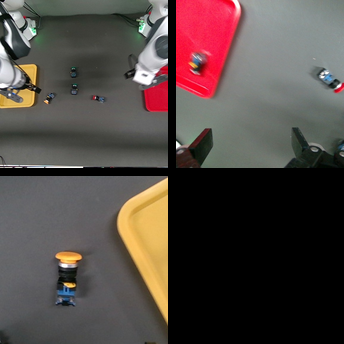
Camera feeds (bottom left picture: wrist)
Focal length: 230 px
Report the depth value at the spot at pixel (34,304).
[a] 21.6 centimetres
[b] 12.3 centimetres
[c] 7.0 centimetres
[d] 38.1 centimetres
d
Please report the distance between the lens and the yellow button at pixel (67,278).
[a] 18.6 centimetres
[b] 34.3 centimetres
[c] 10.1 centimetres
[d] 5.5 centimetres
b
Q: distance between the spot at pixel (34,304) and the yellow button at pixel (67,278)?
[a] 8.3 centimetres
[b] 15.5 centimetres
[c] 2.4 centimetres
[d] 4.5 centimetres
a
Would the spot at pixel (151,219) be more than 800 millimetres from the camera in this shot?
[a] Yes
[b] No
b
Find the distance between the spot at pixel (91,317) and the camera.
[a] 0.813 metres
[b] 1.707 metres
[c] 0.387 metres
c
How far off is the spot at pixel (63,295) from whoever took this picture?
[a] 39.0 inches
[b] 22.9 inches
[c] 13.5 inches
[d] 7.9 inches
c
